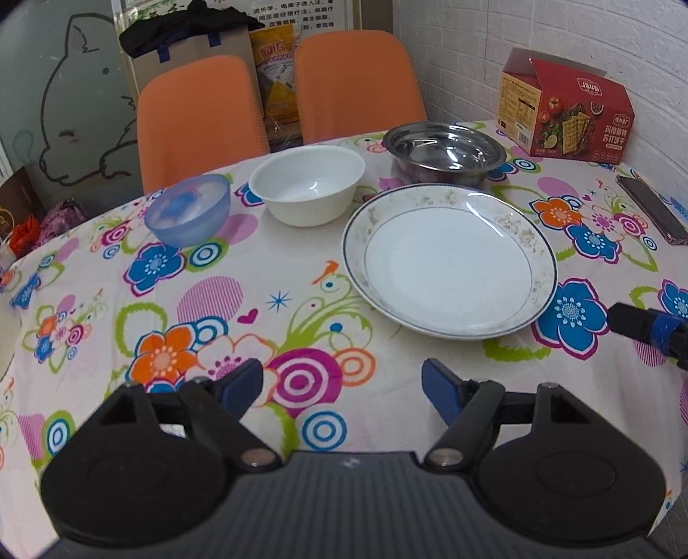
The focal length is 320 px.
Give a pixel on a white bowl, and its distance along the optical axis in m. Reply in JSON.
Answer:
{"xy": [308, 189], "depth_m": 0.335}

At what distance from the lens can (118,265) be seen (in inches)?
11.23

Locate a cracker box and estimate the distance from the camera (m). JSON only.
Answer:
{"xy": [563, 112], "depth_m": 0.334}

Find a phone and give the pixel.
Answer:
(652,209)

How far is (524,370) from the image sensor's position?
0.19 m

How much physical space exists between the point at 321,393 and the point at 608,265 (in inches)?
11.46

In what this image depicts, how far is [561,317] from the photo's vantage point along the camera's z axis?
214mm

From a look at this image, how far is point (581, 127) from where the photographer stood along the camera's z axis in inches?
13.73

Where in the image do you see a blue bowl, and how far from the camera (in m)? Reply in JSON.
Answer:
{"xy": [187, 209], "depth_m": 0.312}

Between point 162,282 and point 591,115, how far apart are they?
59.9 cm

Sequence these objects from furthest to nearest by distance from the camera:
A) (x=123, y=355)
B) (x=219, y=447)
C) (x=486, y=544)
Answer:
(x=123, y=355)
(x=219, y=447)
(x=486, y=544)

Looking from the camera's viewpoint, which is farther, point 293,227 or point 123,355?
point 293,227

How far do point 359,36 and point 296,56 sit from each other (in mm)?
187

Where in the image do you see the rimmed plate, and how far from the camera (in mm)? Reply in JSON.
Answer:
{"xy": [452, 258], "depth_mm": 263}

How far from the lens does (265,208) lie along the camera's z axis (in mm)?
328

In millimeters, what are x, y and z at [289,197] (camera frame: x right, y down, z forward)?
(-69, -94, 328)

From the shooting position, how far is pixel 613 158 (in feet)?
1.25

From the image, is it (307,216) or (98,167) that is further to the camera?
(98,167)

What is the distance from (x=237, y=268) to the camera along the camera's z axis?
270 mm

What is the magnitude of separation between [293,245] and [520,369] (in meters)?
0.21

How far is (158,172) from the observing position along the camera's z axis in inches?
27.00

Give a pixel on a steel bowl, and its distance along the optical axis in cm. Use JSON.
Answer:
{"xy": [443, 148], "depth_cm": 35.4}

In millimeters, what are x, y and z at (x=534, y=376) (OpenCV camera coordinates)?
(121, 61, 186)
